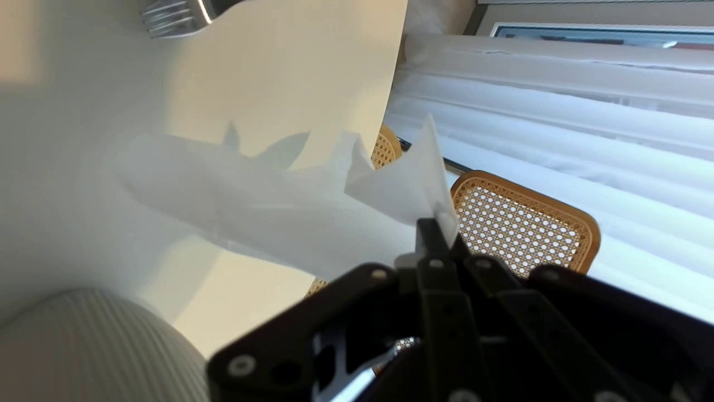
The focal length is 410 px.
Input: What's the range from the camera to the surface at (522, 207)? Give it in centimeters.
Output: 72.8 centimeters
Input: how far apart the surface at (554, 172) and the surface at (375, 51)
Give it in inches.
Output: 32.3 inches
